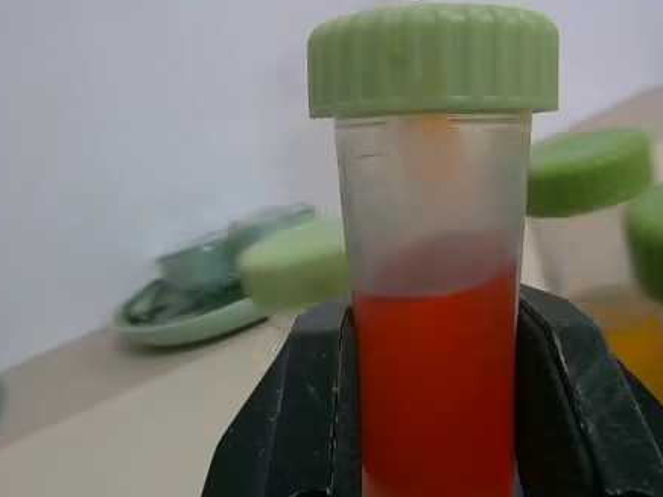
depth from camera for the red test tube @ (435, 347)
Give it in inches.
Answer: 3.0
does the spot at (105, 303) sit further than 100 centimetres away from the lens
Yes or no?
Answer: no
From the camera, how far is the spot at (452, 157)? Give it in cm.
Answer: 7.1
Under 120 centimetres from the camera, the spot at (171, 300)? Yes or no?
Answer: yes
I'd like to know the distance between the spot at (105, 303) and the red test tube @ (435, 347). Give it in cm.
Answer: 54.0
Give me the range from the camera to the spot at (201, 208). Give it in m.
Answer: 0.582
